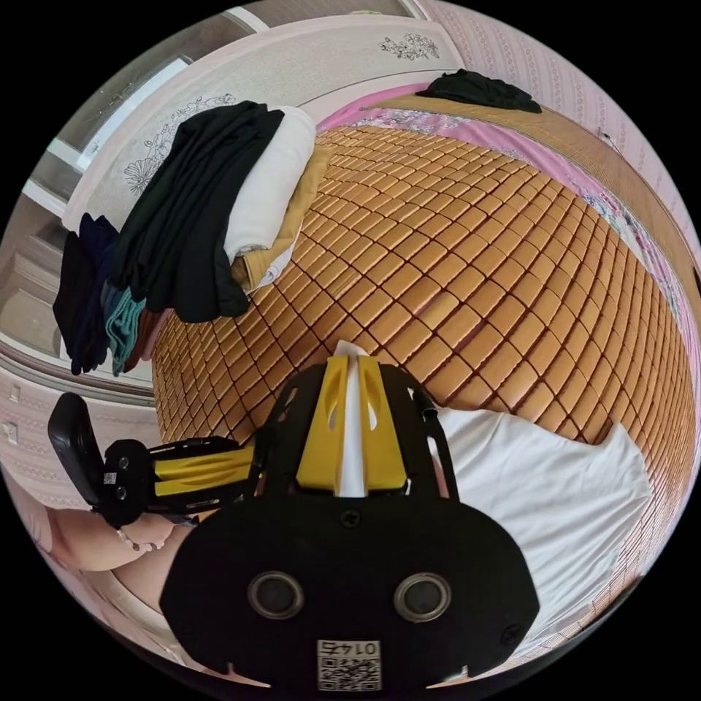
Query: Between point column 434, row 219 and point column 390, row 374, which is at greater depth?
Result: Point column 434, row 219
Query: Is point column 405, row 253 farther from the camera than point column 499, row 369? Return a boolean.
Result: True
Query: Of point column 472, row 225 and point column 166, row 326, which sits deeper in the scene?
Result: Point column 166, row 326
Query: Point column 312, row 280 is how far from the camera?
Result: 20.0 centimeters
